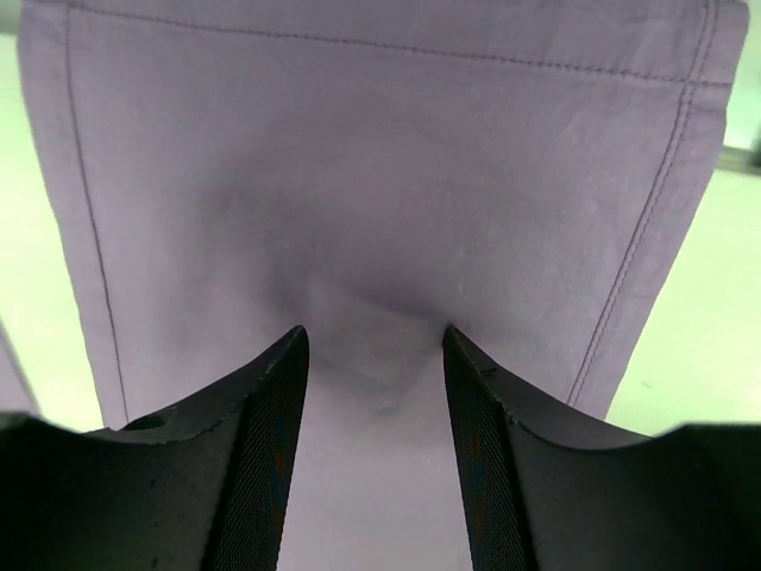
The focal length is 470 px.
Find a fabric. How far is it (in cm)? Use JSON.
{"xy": [371, 173], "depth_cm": 13.2}
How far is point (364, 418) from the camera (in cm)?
17.0
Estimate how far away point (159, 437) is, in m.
0.068
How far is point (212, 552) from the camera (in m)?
0.071
